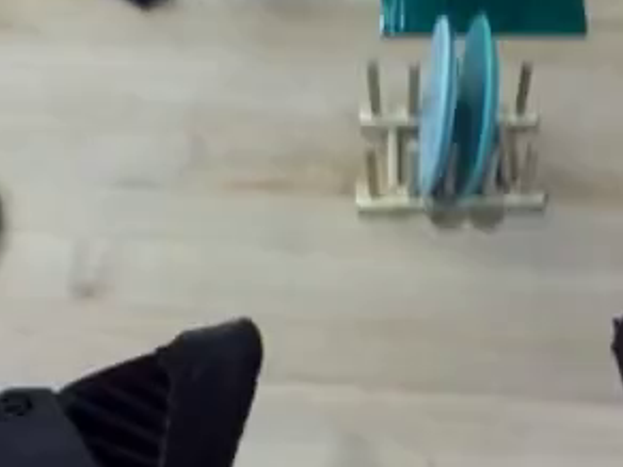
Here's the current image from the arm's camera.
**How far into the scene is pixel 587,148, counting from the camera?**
~539 millimetres.

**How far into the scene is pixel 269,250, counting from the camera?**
~532 millimetres.

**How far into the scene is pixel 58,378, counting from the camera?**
~509 millimetres.

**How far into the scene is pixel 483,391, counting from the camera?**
~464 millimetres.

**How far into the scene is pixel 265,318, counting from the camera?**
~509 millimetres.

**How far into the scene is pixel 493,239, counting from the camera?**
~513 millimetres.

